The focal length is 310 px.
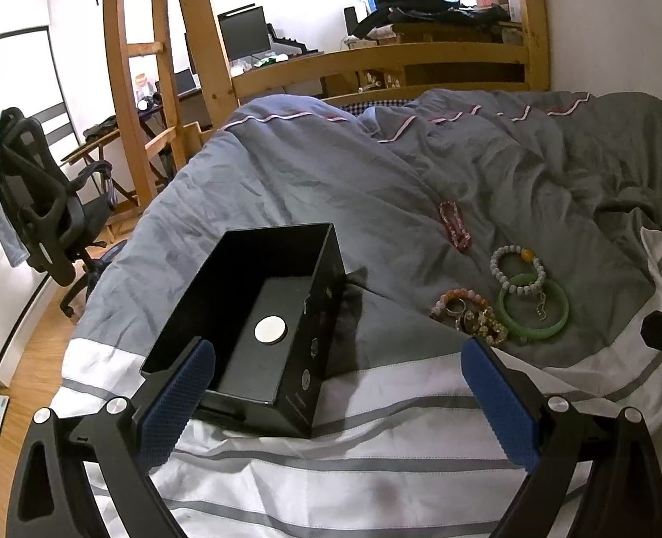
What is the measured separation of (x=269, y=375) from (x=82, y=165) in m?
2.425

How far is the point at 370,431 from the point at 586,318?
0.719 ft

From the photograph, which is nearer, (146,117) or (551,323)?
(551,323)

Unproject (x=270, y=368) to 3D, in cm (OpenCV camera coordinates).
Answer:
(-5.2, 8.5, 25.0)

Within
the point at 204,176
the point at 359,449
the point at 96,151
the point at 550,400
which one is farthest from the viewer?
the point at 96,151

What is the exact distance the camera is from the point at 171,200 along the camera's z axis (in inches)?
15.53

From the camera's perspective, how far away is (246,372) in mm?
252

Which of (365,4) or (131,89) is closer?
(131,89)

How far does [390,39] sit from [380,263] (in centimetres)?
99.4

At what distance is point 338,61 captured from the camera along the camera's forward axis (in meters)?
0.747

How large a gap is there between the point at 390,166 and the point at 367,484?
1.201 ft

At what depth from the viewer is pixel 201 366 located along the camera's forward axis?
0.326 ft

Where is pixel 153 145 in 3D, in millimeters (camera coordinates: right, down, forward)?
(-451, -306, 644)

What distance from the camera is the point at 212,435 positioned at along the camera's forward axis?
0.192m

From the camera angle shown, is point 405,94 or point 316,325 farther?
point 405,94

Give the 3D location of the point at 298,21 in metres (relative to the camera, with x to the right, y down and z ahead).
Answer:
(-0.218, -1.565, 1.496)

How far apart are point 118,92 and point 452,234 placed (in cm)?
70.0

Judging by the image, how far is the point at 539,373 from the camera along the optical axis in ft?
0.586

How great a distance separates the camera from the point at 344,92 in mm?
1664

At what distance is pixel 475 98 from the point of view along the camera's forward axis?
1.915 ft

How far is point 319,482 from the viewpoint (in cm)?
17.2

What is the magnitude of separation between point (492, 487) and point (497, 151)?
370 millimetres

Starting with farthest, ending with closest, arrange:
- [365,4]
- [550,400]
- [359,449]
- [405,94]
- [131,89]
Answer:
[365,4]
[405,94]
[131,89]
[359,449]
[550,400]
